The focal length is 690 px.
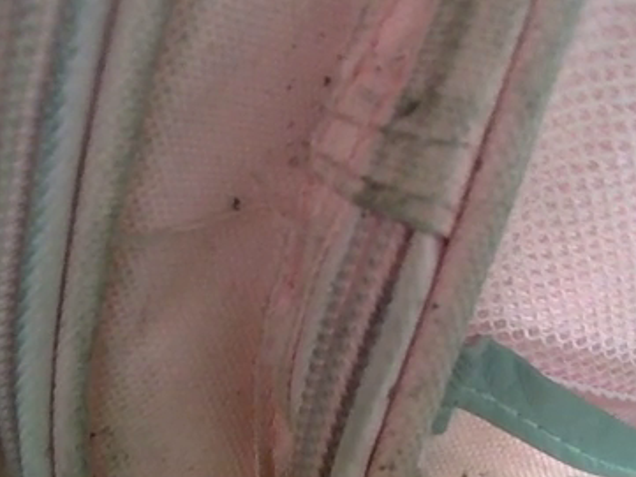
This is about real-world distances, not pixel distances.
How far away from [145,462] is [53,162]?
4.4 cm

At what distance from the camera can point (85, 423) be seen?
9.2 centimetres

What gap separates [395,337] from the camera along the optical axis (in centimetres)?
6.9

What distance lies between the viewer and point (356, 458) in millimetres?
71

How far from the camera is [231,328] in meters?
0.094

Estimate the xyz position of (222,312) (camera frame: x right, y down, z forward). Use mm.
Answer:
(-13, 10, 93)

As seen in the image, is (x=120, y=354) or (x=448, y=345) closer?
(x=448, y=345)

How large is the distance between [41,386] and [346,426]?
0.138 ft

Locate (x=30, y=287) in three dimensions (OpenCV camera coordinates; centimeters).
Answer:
(-3.4, 0.6, 8.4)

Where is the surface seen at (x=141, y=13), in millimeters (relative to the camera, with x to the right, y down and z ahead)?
(-19, -24, 77)

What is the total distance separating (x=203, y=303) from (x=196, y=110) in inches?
1.00

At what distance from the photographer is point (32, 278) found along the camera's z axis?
0.084 meters

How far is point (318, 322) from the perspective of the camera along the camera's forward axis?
7.3cm

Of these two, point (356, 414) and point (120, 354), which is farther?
point (120, 354)

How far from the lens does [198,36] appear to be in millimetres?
80

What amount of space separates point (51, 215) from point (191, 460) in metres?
0.040

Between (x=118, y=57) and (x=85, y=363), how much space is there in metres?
0.039

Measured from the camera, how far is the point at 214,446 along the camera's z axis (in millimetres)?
97

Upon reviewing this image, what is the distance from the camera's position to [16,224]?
0.081 meters

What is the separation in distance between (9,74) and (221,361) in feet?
0.143
